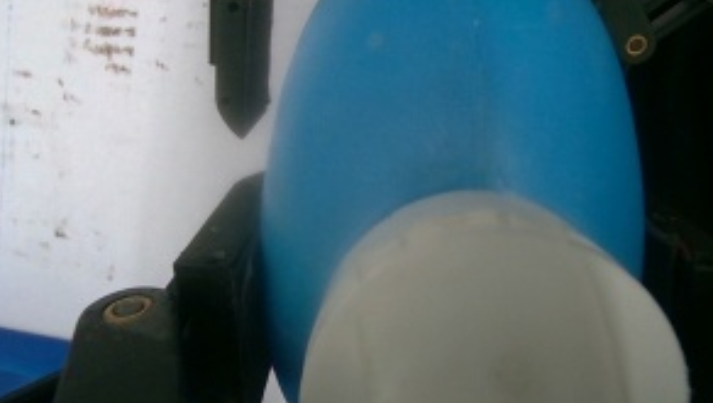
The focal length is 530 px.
[request] Depth to the white cap at pixel column 494, row 348, please. Use a full sentence.
[reply] Looking through the camera, the white cap at pixel column 494, row 348 is about 0.052 m away.
[request] Give me the depth of point column 147, row 137. Use a full sentence.
[reply] Measured from the camera, point column 147, row 137 is 0.335 m away.
[request] Need to know the nearer one: point column 194, row 301 or point column 1, row 235. Use a full sentence.
[reply] Of point column 194, row 301 and point column 1, row 235, the camera is closer to point column 194, row 301.
